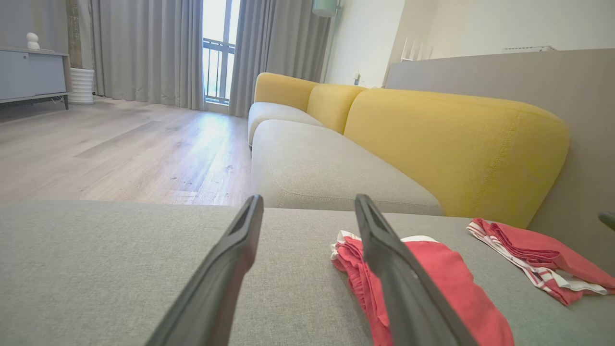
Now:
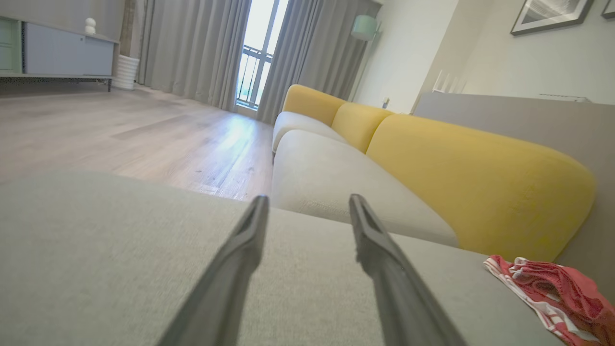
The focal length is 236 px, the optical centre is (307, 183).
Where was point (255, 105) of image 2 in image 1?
[226, 99]
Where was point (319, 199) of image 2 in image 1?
[296, 189]
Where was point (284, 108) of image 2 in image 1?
[255, 99]
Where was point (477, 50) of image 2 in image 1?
[439, 12]
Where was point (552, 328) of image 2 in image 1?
[541, 285]
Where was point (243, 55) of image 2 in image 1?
[204, 49]
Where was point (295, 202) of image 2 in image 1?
[272, 195]
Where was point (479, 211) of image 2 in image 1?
[458, 175]
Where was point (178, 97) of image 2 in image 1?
[143, 104]
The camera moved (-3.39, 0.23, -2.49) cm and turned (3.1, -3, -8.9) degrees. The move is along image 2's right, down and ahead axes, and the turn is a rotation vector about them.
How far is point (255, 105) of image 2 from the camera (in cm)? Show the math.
Match in image 1: (226, 99)
Lens distortion: small
Corrected for the turn = (226, 99) rotated by (-3.1, 3, 8.9) degrees = (253, 104)
Shift in x = 253 - 255 = -2 px, too small to triangulate
Estimated depth ≈ 368.6 cm
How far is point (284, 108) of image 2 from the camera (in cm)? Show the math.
Match in image 1: (255, 99)
Lens distortion: small
Corrected for the turn = (255, 99) rotated by (-3.1, 3, 8.9) degrees = (281, 108)
Shift in x = 281 - 284 = -3 px, too small to triangulate
Estimated depth ≈ 281.0 cm
